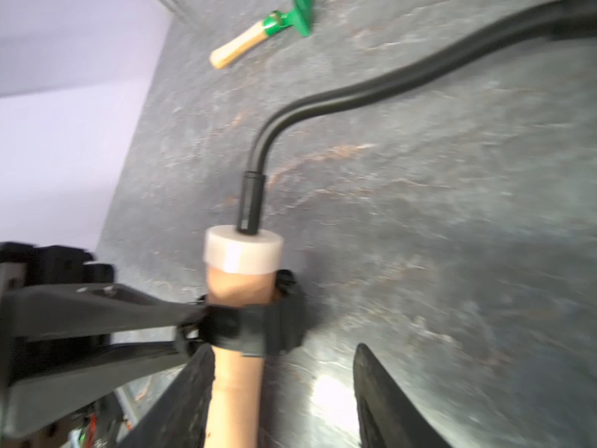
(1) For this image, determine the depth of the spot at pixel (240, 357). Report lengths in cm.
Solution: 15.1
(2) depth check: the spot at pixel (345, 327) vs the spot at pixel (546, 266), which is farther
Solution: spot at pixel (345, 327)
(3) hey which is further back, the spot at pixel (5, 72) or the spot at pixel (267, 105)
Solution: spot at pixel (5, 72)
(4) what is distance of the spot at pixel (20, 103) to the camera
Report lengths in cm.
Solution: 44.7
(5) Give me the range from the camera to the spot at pixel (387, 115). Report lengths in cm.
Solution: 18.4
